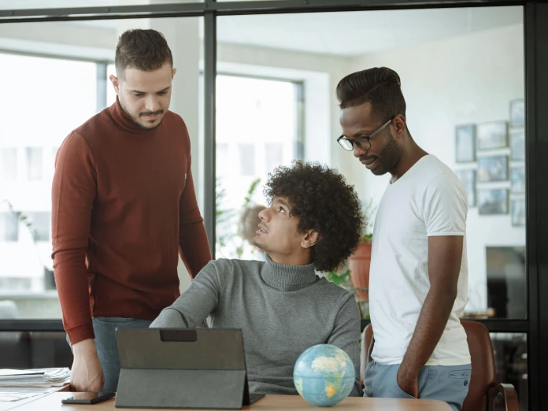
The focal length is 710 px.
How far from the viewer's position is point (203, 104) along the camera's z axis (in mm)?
3436

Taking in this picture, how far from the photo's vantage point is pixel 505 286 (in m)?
3.33

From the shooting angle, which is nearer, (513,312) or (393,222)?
(393,222)

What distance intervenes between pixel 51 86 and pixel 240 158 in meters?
1.05

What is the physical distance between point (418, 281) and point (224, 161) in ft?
5.19

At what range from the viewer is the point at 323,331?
6.85 feet

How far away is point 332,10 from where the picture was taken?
3.44 metres

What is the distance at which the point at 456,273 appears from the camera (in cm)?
202

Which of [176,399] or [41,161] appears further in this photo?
[41,161]

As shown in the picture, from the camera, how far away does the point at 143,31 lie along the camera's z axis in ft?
8.09

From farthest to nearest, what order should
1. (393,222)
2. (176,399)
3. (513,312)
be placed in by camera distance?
(513,312)
(393,222)
(176,399)

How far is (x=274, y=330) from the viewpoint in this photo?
2.09 m

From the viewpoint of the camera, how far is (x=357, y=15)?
3.45 meters

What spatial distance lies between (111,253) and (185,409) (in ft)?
2.91

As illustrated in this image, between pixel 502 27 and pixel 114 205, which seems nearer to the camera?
pixel 114 205

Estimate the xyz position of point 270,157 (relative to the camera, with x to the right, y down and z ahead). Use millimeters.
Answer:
(-17, -233, 3477)

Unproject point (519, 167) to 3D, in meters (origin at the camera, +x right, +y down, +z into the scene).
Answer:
(1.14, -0.18, 3.33)

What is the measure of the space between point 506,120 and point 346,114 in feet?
4.49

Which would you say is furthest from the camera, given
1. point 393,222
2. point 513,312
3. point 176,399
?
point 513,312

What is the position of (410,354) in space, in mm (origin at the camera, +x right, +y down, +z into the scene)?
(385, 421, 2009)

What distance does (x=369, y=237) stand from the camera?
340cm

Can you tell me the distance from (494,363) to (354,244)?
0.87 m

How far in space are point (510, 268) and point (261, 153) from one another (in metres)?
1.29
